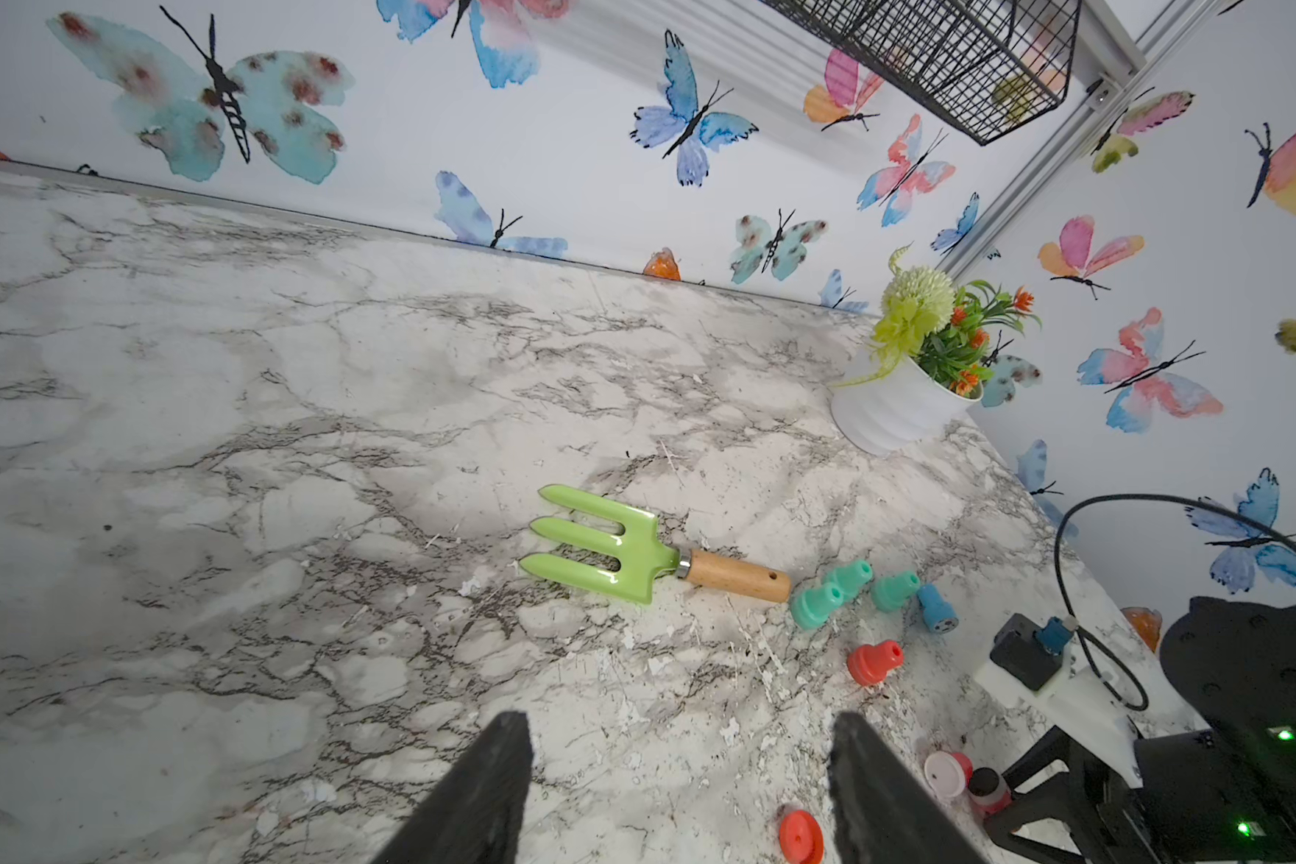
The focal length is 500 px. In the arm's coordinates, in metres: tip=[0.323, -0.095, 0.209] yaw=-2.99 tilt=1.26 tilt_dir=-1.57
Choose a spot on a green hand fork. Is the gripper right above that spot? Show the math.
Green hand fork: at (645, 556)
Spot straight below the gripper: (486, 858)
Gap right in the image ≈ 0.067 m
Gap up in the image ≈ 0.159 m
Image right, in the arm's axes = (cos(yaw), sin(yaw)) = (cos(-2.99), sin(-2.99)) = (-0.989, -0.151)
Image up, in the arm's axes = (-sin(yaw), cos(yaw)) = (0.151, -0.989)
Move = gap right * image right + gap up * image up = 0.067 * (-0.989, -0.151) + 0.159 * (0.151, -0.989) = (-0.042, -0.167) m
Goal = tip + move = (0.323, -0.095) + (-0.042, -0.167) = (0.281, -0.262) m
Distance to move = sqrt((-0.042)^2 + (-0.167)^2) = 0.172 m
Lined up (within 0.02 m)? 0.172 >= 0.02, so no
